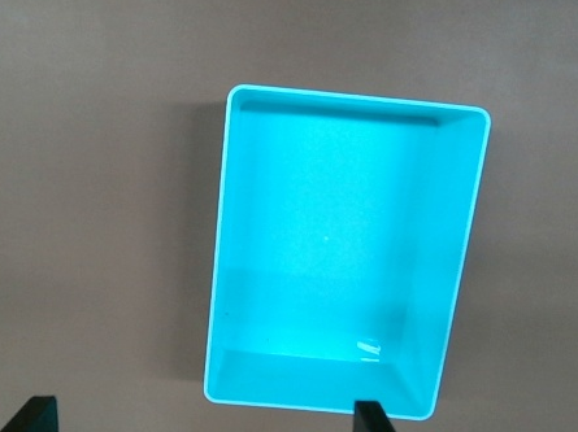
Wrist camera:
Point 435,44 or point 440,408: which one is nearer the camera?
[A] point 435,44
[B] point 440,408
[A] point 435,44
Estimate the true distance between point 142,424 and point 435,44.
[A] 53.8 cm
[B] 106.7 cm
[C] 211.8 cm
[A] 53.8 cm
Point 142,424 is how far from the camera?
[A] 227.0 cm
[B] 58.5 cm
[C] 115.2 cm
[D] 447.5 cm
[B] 58.5 cm
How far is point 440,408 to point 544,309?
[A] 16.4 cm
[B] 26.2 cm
[A] 16.4 cm
